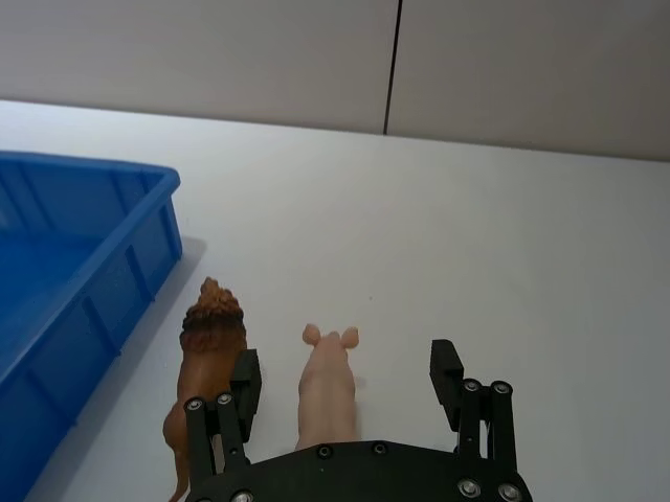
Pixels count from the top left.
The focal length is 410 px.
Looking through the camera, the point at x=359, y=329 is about 11.5 in away.
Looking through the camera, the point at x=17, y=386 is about 7.2 in away.
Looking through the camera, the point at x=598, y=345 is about 11.4 in away.
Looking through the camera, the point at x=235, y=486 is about 4.0 in away.
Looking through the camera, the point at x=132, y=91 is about 21.3 in away.
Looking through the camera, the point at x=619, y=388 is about 10.3 in away.
